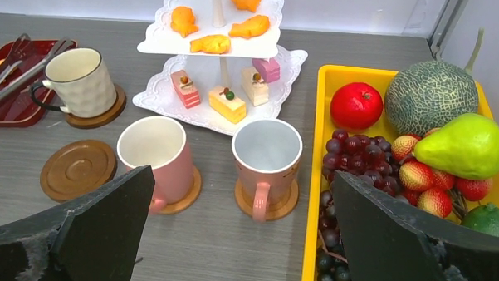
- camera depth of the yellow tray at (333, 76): 53.9cm
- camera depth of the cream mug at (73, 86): 48.7cm
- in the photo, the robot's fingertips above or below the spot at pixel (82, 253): above
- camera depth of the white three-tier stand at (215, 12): 47.8cm
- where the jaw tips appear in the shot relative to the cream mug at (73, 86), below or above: below
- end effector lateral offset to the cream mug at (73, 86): left by 26.1cm
